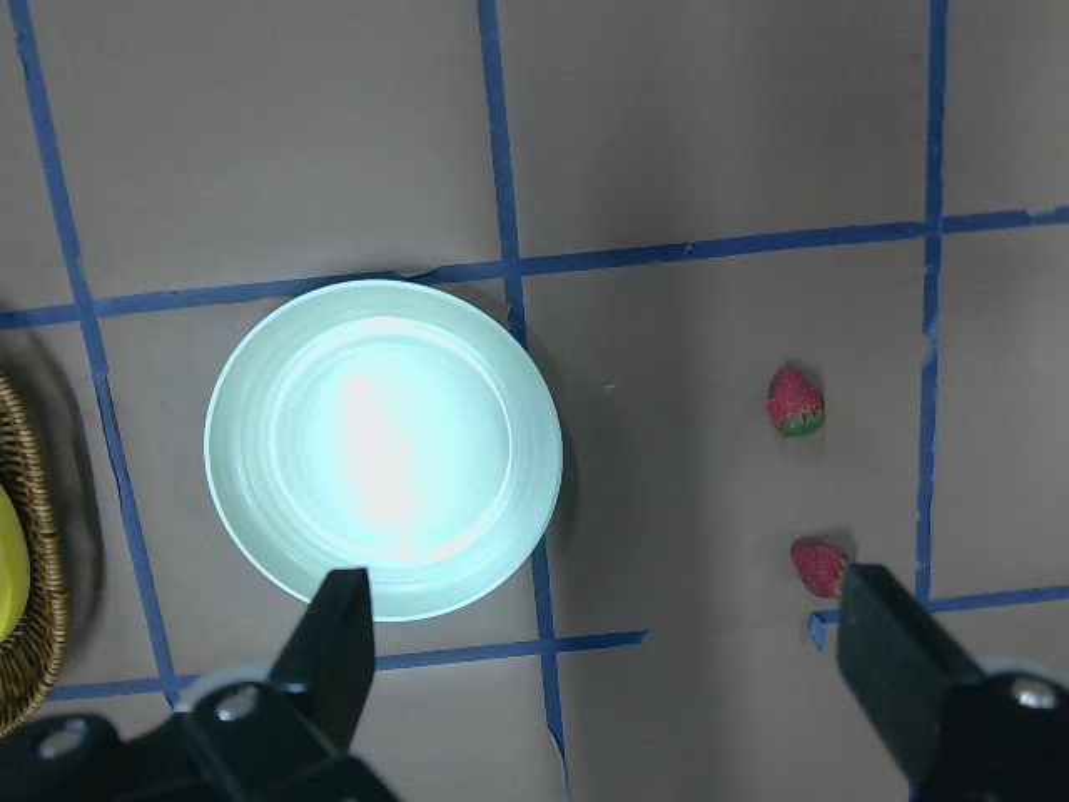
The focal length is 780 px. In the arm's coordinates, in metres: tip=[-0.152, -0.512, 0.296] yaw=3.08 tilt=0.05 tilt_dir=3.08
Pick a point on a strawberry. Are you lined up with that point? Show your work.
Strawberry: pixel (795, 401)
Spot straight below the gripper: (552, 359)
Error right in the picture ~ 0.137 m
Error up in the picture ~ -0.024 m
Picture right, in the arm's axes = (cos(yaw), sin(yaw)) = (cos(3.08), sin(3.08)) = (-0.998, 0.062)
Picture up, in the arm's axes = (-sin(yaw), cos(yaw)) = (-0.062, -0.998)
Move = error right * picture right + error up * picture up = 0.137 * (-0.998, 0.062) + (-0.024) * (-0.062, -0.998) = (-0.135, 0.032) m
New position = tip + move = (-0.152, -0.512) + (-0.135, 0.032) = (-0.287, -0.480) m
Length of the move = sqrt((-0.135)**2 + 0.032**2) = 0.139 m
Lined up (within 0.02 m)? 0.139 >= 0.02, so no
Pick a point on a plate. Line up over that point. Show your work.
Plate: pixel (385, 426)
Spot straight below the gripper: (552, 359)
Error right in the picture ~ -0.098 m
Error up in the picture ~ -0.036 m
Picture right, in the arm's axes = (cos(yaw), sin(yaw)) = (cos(3.08), sin(3.08)) = (-0.998, 0.062)
Picture up, in the arm's axes = (-sin(yaw), cos(yaw)) = (-0.062, -0.998)
Move = error right * picture right + error up * picture up = -0.098 * (-0.998, 0.062) + (-0.036) * (-0.062, -0.998) = (0.100, 0.030) m
New position = tip + move = (-0.152, -0.512) + (0.100, 0.030) = (-0.052, -0.482) m
Length of the move = sqrt(0.100**2 + 0.030**2) = 0.104 m
Lined up to begin with (within 0.02 m)? 0.104 >= 0.02, so no
